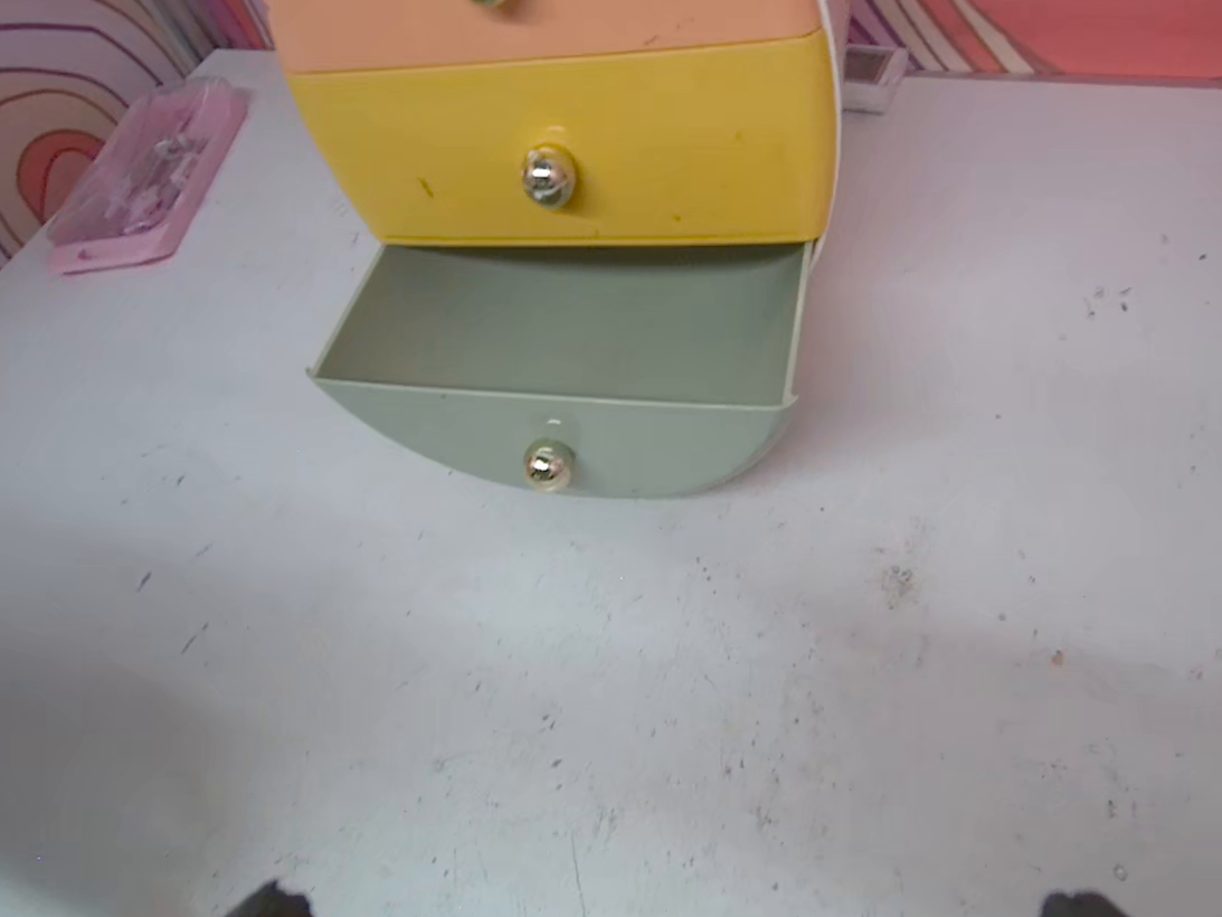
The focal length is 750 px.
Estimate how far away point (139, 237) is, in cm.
57.6
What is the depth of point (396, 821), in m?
0.333
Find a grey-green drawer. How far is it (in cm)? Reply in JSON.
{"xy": [536, 402], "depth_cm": 32.3}
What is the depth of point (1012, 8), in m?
0.509
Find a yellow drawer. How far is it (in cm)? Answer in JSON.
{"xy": [699, 135], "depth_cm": 31.1}
